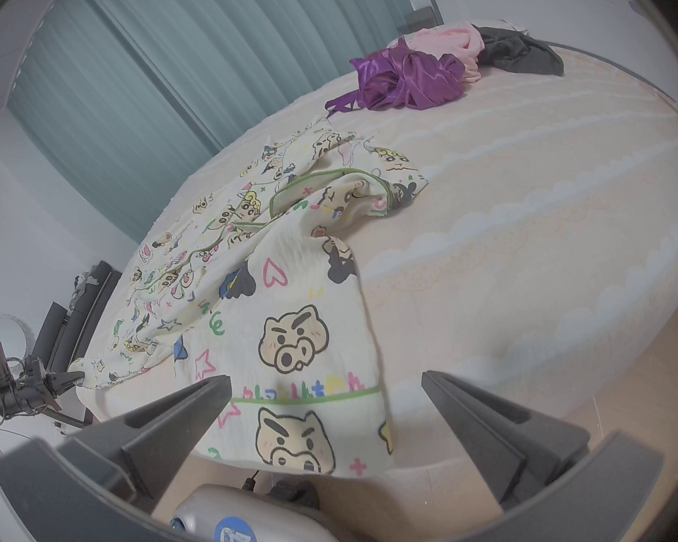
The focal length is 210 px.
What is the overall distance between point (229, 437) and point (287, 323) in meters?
0.088

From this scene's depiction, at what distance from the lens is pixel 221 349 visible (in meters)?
0.136

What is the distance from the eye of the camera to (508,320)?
0.275ft

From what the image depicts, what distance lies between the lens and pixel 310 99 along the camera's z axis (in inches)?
28.87

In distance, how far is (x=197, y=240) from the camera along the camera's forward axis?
1.002 feet

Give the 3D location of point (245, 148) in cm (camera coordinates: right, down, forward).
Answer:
(-33.4, -45.1, 65.1)

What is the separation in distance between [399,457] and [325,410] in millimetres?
43

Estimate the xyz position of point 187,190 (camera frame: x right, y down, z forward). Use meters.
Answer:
(-0.685, -0.373, 0.778)

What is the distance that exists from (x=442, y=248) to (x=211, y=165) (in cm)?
113.8

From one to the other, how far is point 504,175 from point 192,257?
34.7cm

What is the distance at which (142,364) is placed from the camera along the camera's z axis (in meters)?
0.173

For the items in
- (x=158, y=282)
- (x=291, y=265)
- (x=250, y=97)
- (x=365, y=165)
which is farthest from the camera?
(x=250, y=97)

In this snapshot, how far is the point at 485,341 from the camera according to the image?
3.32 inches

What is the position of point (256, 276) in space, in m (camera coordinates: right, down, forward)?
(-0.061, 0.004, 0.148)

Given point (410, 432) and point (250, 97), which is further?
point (250, 97)

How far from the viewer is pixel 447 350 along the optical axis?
0.090 metres

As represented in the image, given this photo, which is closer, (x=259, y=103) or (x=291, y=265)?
(x=291, y=265)

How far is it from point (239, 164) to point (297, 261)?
52.8 cm

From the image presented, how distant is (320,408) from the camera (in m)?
0.095

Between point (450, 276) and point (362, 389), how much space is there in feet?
0.245

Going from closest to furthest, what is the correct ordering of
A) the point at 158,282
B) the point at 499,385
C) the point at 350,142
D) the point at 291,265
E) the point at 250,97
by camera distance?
the point at 499,385
the point at 291,265
the point at 350,142
the point at 158,282
the point at 250,97

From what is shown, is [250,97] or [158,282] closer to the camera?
[158,282]

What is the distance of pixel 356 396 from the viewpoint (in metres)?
0.093
